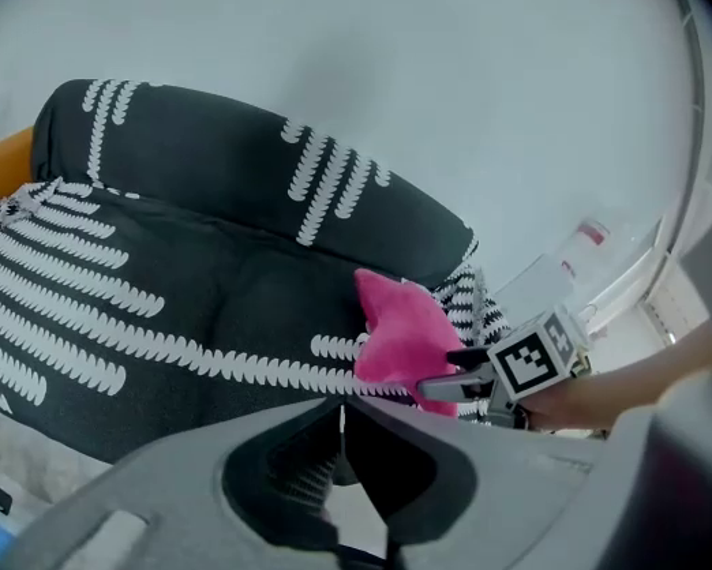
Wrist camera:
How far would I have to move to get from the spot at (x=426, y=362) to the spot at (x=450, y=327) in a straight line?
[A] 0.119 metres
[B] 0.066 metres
[A] 0.119 metres

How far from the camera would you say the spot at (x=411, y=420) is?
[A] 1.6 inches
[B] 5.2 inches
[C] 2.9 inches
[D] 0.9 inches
[C] 2.9 inches

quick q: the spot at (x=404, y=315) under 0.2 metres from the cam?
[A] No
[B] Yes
[A] No

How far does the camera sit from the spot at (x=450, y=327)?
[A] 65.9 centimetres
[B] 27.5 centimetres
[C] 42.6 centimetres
[C] 42.6 centimetres

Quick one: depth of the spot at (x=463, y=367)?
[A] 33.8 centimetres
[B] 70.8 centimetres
[A] 33.8 centimetres

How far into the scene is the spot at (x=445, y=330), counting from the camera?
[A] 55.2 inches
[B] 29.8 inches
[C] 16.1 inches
[C] 16.1 inches

